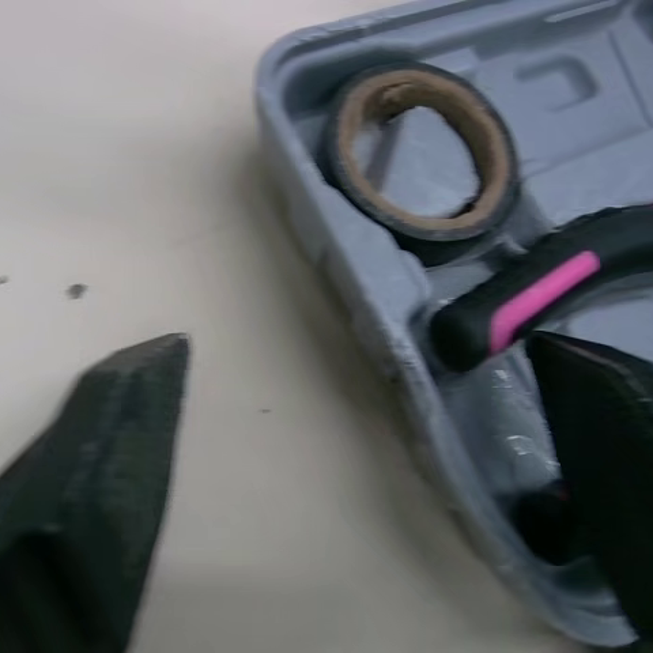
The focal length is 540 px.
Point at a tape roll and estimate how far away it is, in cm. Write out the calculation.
Position in the image: (391, 89)
Edge pixels: (346, 85), (501, 223)
Apparent size = √((501 − 346)² + (223 − 85)²) = 208 px
Real size ≈ 4.3 cm
Distance = focal length × real size / apparent size = 540 × 4.3 / 208 = 11.2 cm
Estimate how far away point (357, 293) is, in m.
0.097
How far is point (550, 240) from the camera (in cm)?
10.9
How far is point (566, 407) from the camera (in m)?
0.086
